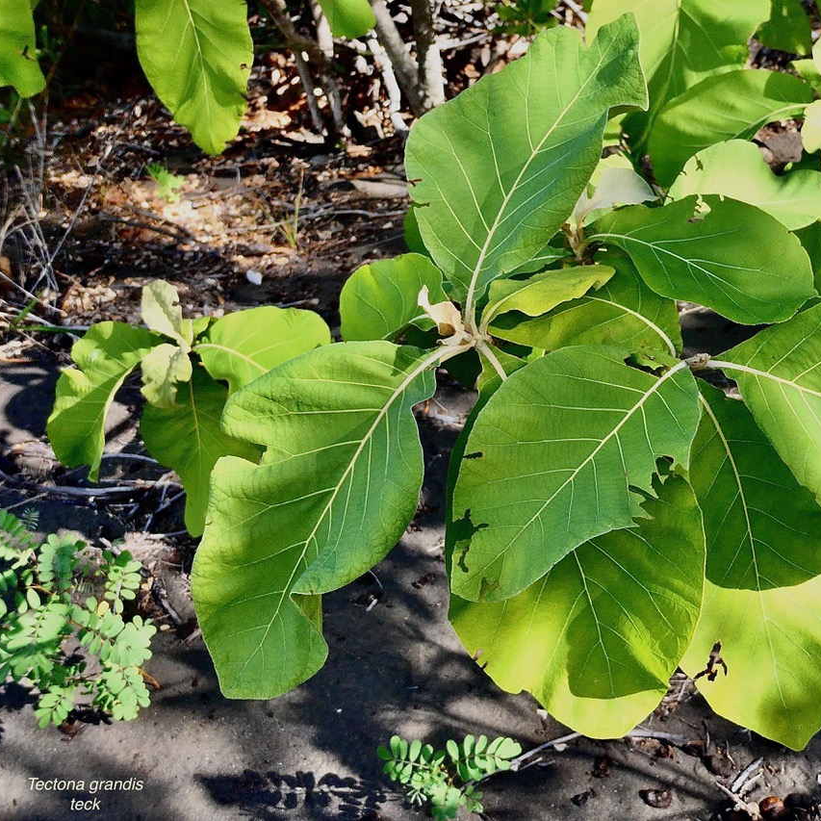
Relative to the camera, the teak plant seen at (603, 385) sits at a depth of 82.5 cm.
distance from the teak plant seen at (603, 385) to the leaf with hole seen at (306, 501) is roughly 31.2 cm
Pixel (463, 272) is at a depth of 94.7 cm.
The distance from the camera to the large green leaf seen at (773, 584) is 91.7 cm.
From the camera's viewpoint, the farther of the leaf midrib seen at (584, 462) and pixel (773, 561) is pixel (773, 561).
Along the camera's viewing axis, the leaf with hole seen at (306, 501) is 83.5 cm out.
